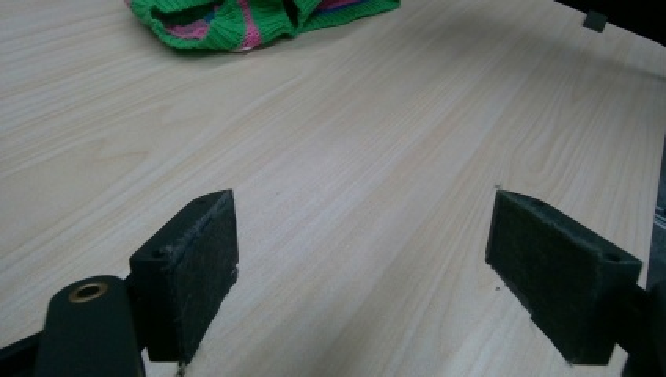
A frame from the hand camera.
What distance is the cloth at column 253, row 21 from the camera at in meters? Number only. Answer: 0.233
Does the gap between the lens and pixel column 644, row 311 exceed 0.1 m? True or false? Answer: false
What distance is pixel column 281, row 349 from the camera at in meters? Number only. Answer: 0.129
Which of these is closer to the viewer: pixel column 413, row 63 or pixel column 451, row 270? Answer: pixel column 451, row 270
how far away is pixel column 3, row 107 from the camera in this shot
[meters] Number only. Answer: 0.178
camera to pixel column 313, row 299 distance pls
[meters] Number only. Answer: 0.143
